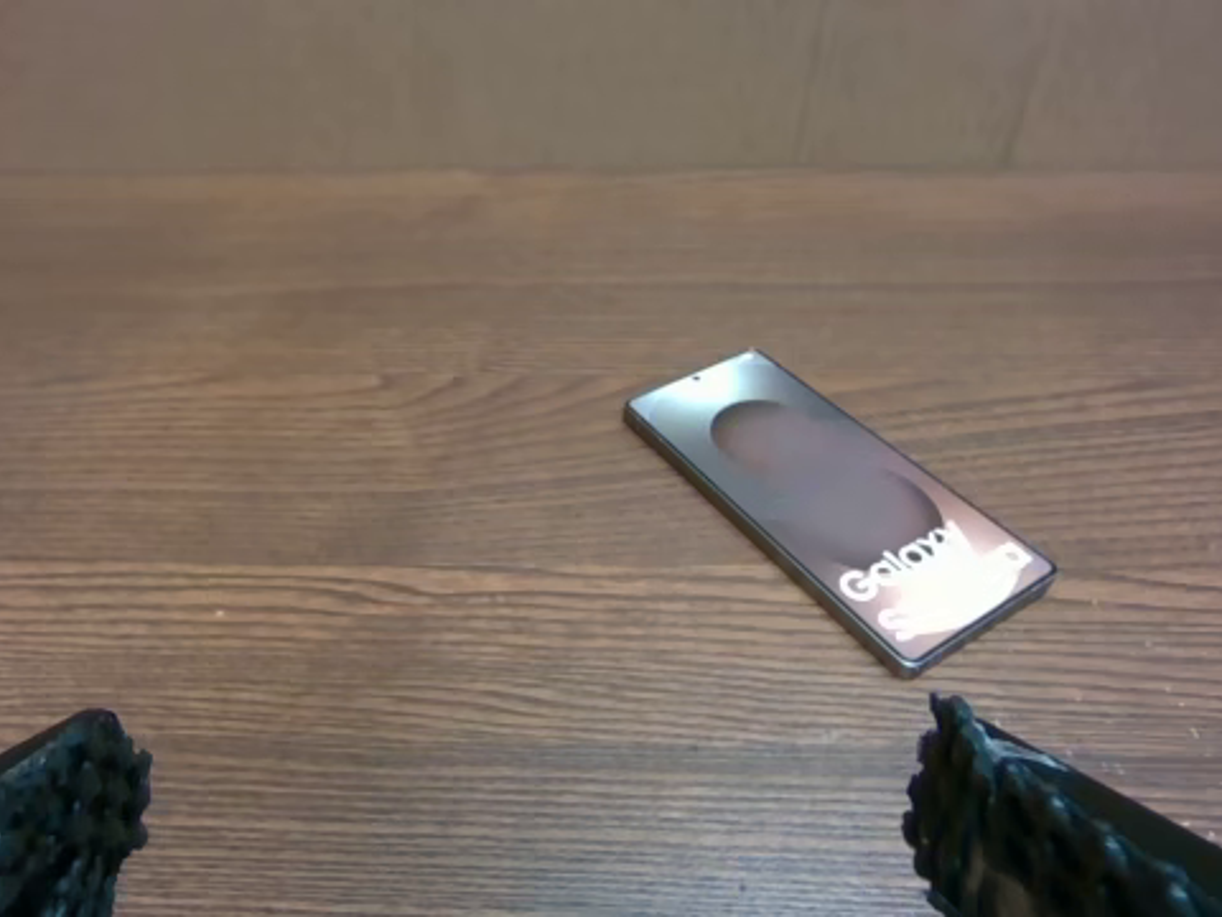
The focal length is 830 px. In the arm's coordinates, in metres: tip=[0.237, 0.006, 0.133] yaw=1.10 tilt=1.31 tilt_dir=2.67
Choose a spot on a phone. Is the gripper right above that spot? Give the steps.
Phone: pixel (905, 559)
Spot straight below the gripper: below the picture
Offset right in the picture ≈ 0.133 m
Offset up in the picture ≈ 0.153 m
Picture right, in the arm's axes = (cos(yaw), sin(yaw)) = (cos(1.10), sin(1.10)) = (0.454, 0.891)
Picture up, in the arm's axes = (-sin(yaw), cos(yaw)) = (-0.891, 0.454)
Move = offset right · picture right + offset up · picture up = 0.133 · (0.454, 0.891) + 0.153 · (-0.891, 0.454) = (-0.076, 0.188) m
Goal = tip + move = (0.237, 0.006) + (-0.076, 0.188) = (0.161, 0.194) m
Distance to move = √((-0.076)² + 0.188²) = 0.203 m
Lined up (within 0.02 m)? 0.203 ≥ 0.02, so no
